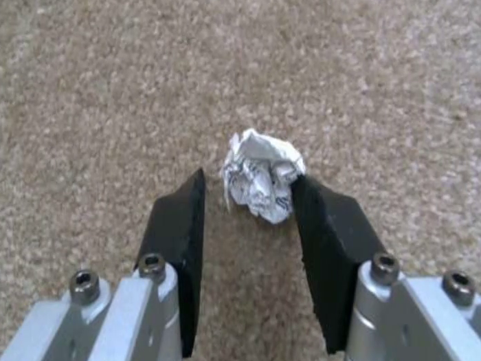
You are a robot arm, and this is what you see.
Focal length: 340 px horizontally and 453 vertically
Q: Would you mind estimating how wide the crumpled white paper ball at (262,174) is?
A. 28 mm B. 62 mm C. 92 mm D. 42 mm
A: A. 28 mm
